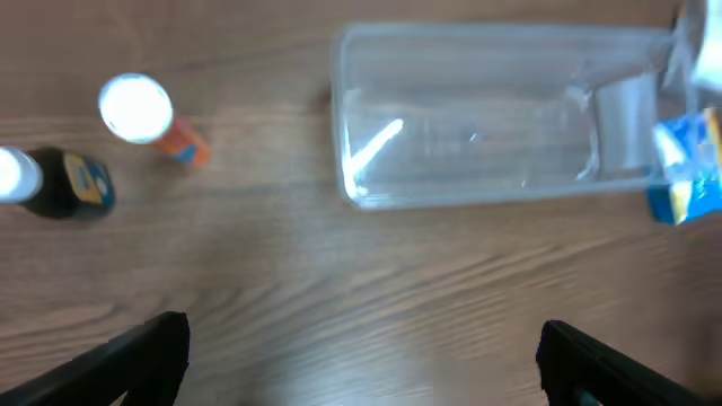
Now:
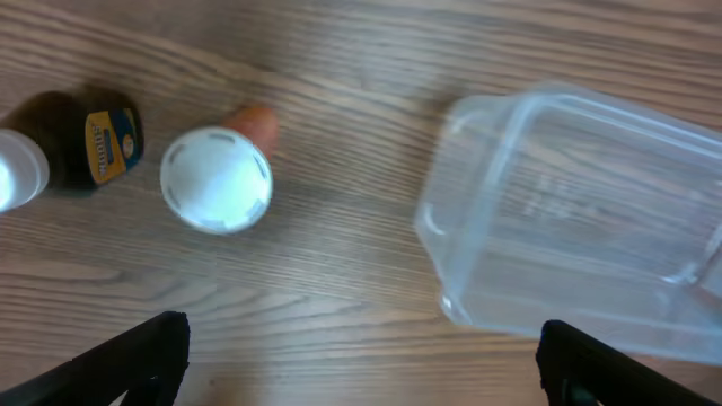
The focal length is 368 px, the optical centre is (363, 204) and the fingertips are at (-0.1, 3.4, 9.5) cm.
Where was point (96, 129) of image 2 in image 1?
[73, 165]
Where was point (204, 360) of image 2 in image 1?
[204, 374]
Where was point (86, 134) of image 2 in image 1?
[66, 165]
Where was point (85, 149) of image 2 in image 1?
[66, 174]
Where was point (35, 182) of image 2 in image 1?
[33, 174]
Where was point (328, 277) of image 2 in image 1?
[289, 260]
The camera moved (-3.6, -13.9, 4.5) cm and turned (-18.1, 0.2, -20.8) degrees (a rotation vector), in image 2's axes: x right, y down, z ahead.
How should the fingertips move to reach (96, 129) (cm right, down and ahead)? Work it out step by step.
Same point in image 1: (73, 165)
Lens distortion: small
With the camera's turn undone = (73, 165) rotated by (18.1, -0.2, 20.8) degrees = (90, -80)
Shift in y = -80 - 129 = -209 px
Pixels from centre = -80 - 204 = -284 px
Depth = (focal length * move down - pixels from centre * move ahead) / shift = (368 * (-13.9) - (-284) * 4.5) / (-209) = (-5115.2 - (-1278)) / (-209) = -3837.2 / (-209) = 18.4 cm
Right of the camera: about -13.5 cm
Down from the camera: about -3.8 cm
From the fingertips = (right, down, depth) - fingertips = (-13.5, -3.8, 18.4) - (-0.1, 3.4, 9.5) = (-13.4, -7.2, 8.9) cm
Between the fingers? no
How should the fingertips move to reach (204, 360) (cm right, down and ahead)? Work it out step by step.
Same point in image 1: (204, 374)
Lens distortion: small
With the camera's turn undone = (204, 374) rotated by (18.1, -0.2, 20.8) degrees = (186, 188)
Shift in y = 188 - 360 = -172 px
Pixels from centre = 188 - 204 = -16 px
Depth = (focal length * move down - pixels from centre * move ahead) / shift = (368 * (-13.9) - (-16) * 4.5) / (-172) = (-5115.2 - (-72)) / (-172) = -5043.2 / (-172) = 29.3 cm
Right of the camera: about -12.8 cm
Down from the camera: about 12.6 cm
From the fingertips = (right, down, depth) - fingertips = (-12.8, 12.6, 29.3) - (-0.1, 3.4, 9.5) = (-12.7, 9.2, 19.8) cm
Between the fingers? no
